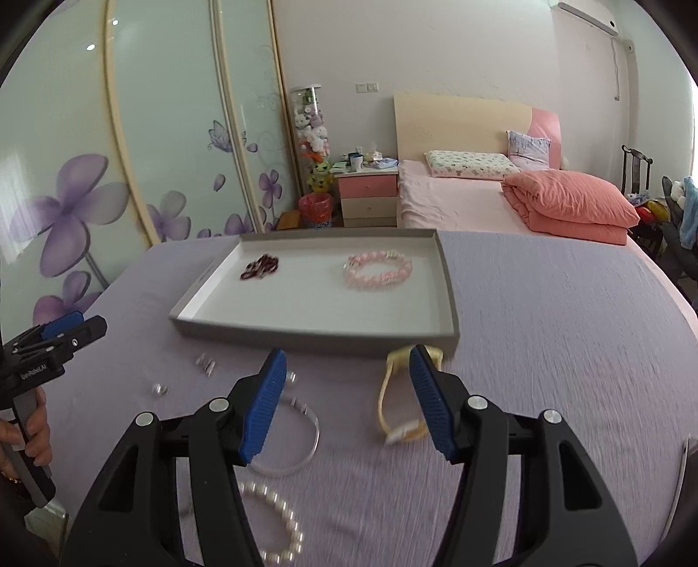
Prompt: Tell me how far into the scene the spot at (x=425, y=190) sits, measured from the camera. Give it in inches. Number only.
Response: 57.5

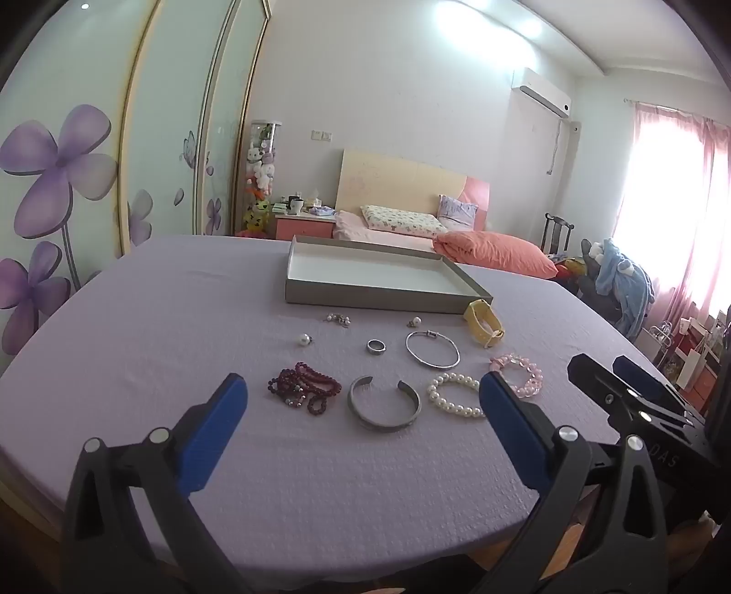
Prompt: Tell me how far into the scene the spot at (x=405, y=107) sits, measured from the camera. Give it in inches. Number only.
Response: 80.1

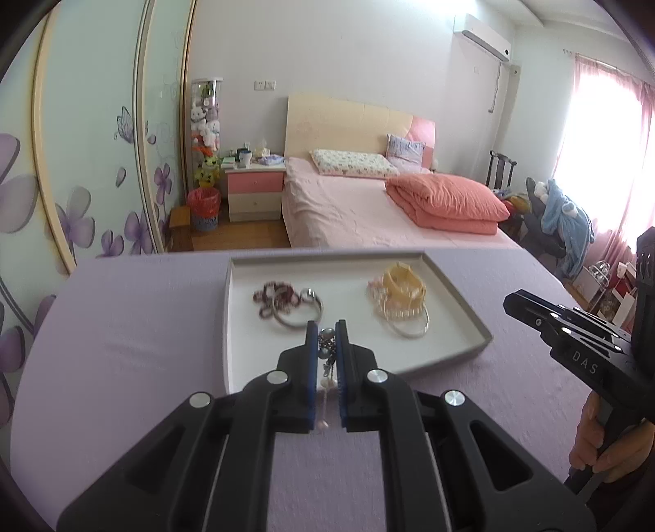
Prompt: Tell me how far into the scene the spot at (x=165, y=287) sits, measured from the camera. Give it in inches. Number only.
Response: 12.5

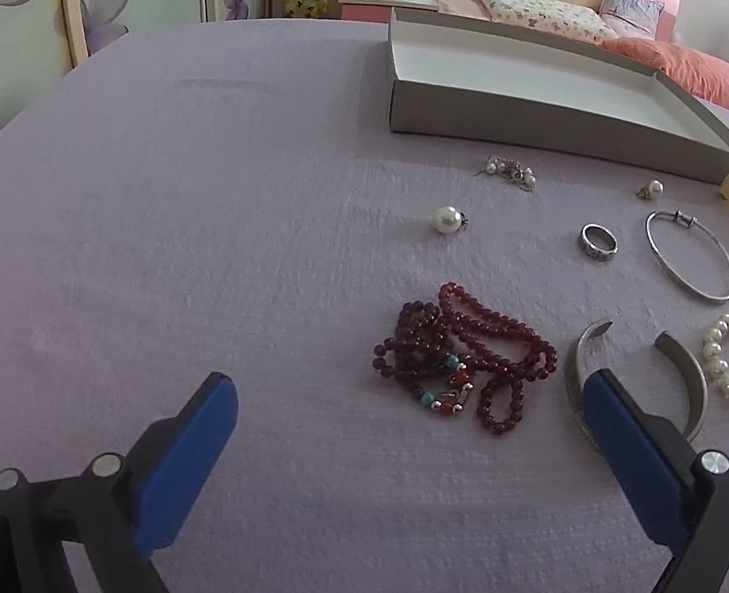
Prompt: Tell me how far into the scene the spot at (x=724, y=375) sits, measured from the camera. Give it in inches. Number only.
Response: 5.2

